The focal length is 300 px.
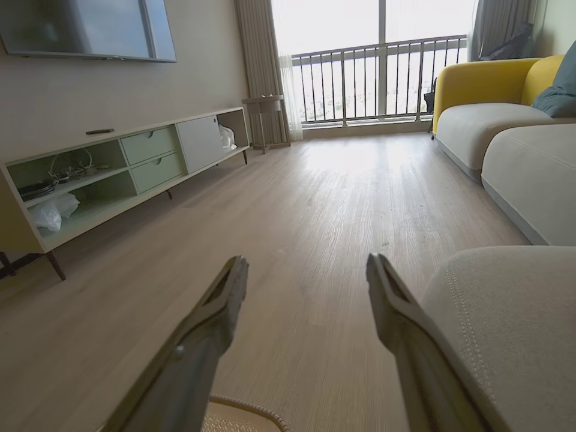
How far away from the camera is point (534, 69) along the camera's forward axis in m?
1.73

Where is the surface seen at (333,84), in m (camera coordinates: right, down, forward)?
(0.481, -1.389, 3.125)

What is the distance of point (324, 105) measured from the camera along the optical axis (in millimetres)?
3235

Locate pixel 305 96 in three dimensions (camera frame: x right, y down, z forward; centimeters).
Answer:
(19.0, -131.2, 325.3)

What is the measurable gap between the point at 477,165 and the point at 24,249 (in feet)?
6.34

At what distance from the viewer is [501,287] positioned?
360 millimetres

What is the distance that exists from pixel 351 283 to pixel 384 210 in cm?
54.6

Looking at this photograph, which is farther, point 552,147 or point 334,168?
point 334,168

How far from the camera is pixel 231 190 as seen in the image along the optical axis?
6.379ft

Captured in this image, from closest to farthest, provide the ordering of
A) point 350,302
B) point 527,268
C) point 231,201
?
point 527,268 < point 350,302 < point 231,201

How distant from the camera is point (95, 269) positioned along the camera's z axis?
49.10 inches

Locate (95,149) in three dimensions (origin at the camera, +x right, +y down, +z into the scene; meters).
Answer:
(-0.899, -0.312, 1.424)

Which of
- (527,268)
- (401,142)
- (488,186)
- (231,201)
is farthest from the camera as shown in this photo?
(401,142)

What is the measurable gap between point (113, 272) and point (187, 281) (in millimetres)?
360

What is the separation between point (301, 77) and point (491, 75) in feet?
6.04

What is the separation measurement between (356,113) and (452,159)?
1572mm

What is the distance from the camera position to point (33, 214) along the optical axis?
3.711 ft

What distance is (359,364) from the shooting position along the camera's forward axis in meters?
0.67

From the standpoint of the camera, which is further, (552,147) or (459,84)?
(459,84)

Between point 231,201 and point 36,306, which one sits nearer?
point 36,306

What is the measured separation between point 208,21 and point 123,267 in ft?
7.34

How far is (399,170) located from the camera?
6.075 feet

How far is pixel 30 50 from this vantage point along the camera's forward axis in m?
1.26
